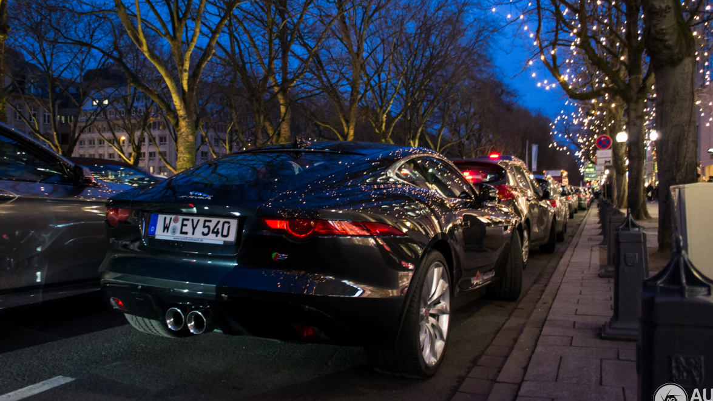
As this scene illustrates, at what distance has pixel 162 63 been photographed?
13677mm

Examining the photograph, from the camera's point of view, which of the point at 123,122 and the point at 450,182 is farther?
the point at 123,122

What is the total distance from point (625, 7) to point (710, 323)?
18.2m

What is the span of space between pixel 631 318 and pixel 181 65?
39.9 feet

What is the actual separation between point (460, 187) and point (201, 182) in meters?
2.13

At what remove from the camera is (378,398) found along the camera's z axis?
326 cm

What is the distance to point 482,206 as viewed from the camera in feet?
15.7

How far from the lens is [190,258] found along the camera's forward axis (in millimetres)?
3198

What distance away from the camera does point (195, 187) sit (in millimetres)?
3400

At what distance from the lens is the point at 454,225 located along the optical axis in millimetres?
3919

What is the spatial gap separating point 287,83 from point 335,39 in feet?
15.6

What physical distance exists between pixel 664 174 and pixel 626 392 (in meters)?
6.26

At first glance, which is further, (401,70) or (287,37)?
(401,70)

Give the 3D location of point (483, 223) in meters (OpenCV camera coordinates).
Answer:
(0.99, 0.18, 4.65)

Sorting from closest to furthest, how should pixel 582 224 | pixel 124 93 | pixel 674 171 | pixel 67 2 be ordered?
1. pixel 674 171
2. pixel 67 2
3. pixel 582 224
4. pixel 124 93

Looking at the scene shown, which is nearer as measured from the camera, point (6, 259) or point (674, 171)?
point (6, 259)

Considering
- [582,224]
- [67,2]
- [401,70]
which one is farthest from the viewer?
[401,70]

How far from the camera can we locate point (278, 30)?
753 inches

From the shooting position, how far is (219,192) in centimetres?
326

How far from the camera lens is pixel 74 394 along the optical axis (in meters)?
3.19

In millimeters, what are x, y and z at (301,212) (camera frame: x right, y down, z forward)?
(-278, 61, 2993)

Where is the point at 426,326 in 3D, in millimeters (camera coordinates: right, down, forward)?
(411, 744, 3504)

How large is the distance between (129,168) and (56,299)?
664 cm
